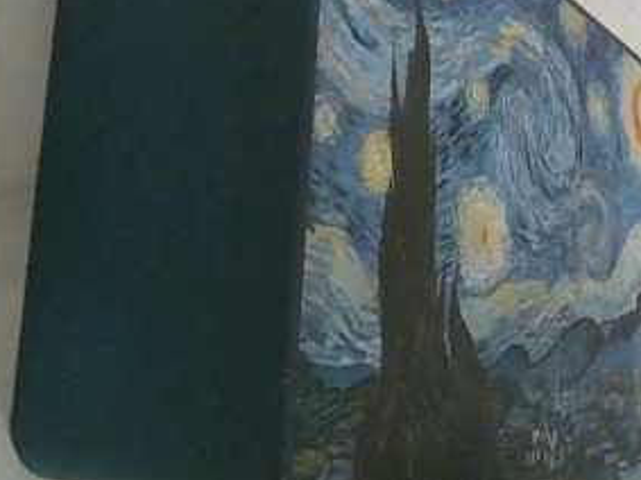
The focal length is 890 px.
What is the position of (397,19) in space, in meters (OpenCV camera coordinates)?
(0.014, -0.041, 0.165)

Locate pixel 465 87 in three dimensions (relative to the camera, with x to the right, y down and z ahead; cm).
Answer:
(3.0, -3.2, 18.5)

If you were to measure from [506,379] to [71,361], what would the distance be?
9.3cm

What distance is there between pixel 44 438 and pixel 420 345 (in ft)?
0.249

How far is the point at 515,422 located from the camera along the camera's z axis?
7.89 inches

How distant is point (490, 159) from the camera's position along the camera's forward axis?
0.194 meters

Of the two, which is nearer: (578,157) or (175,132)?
(175,132)

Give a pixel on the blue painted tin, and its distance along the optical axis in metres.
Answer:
[216, 184], 0.153 metres

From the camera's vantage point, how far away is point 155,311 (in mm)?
158

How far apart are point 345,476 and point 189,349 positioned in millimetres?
33

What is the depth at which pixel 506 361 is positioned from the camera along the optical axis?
0.651 feet

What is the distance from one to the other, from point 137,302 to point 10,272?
0.037 metres

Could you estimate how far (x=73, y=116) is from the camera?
0.597ft

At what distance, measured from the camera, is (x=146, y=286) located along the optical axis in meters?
0.161

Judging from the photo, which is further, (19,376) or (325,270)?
(19,376)

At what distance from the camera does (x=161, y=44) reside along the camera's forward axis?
6.58 inches

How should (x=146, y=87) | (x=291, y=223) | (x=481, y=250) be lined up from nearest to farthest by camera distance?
1. (x=291, y=223)
2. (x=146, y=87)
3. (x=481, y=250)

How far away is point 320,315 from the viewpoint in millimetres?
145
